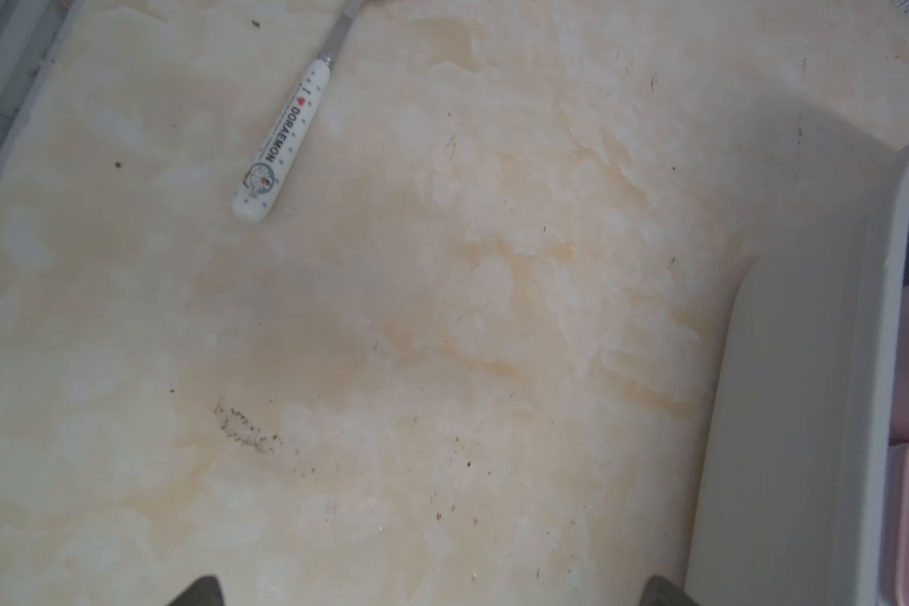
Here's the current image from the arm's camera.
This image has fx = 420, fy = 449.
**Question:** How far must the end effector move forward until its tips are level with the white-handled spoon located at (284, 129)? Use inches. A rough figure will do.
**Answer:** Around 6 inches forward.

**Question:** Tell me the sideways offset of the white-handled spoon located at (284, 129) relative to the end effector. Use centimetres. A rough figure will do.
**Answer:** 6 centimetres to the left or so.

